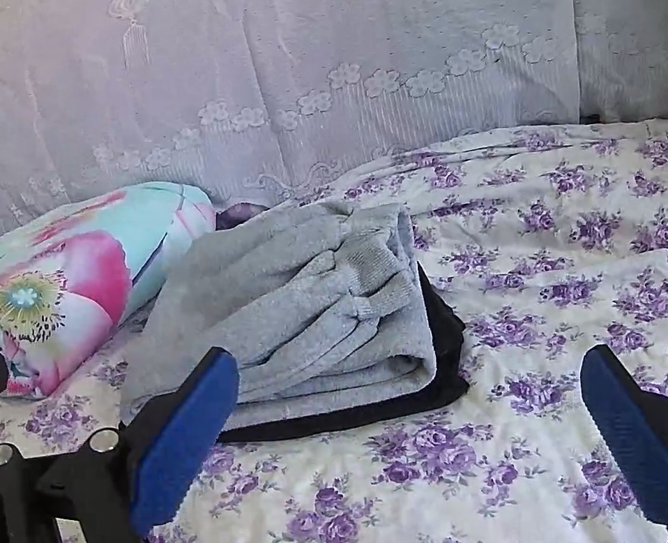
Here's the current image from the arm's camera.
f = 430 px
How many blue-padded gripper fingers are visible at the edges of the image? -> Two fingers.
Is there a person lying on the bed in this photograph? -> No, there is not.
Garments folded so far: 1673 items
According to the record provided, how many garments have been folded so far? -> 1673 items
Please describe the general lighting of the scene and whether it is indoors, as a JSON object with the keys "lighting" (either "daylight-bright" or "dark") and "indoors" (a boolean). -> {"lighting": "daylight-bright", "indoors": true}
Let me know the depth of the grey pants at (298, 306). (in centimeters) Reply in plain English. -> Maybe 29 cm.
Which is closer: pixel (413, 137), pixel (224, 168)? Reply in plain English. -> Pixel (413, 137) is closer to the camera.
